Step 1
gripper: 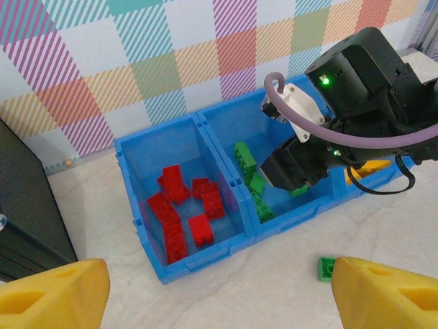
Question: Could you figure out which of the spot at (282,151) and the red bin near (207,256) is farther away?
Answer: the red bin near (207,256)

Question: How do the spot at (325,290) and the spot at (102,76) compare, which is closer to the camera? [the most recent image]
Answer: the spot at (325,290)

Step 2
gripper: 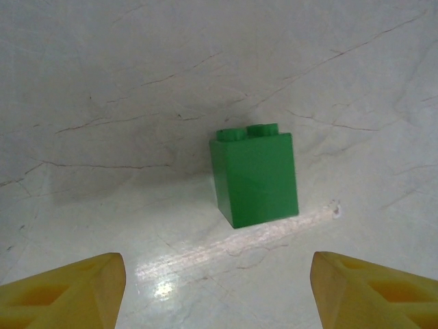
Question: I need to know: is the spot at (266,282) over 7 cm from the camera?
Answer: yes

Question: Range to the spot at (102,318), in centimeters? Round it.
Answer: 8 cm

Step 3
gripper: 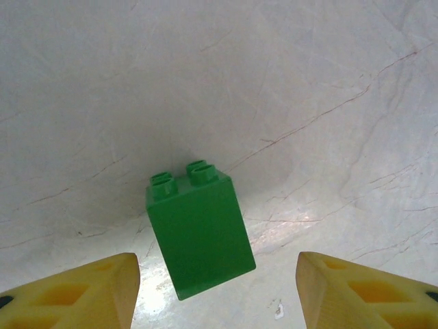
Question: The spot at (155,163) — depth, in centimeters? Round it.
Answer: 12 cm

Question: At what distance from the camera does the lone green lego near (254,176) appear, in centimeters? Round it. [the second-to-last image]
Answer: 12 cm

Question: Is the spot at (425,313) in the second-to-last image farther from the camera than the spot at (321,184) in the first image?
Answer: no

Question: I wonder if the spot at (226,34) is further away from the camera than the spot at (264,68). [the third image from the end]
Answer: no

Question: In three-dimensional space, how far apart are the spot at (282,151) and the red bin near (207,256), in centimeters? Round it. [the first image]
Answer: 19 cm

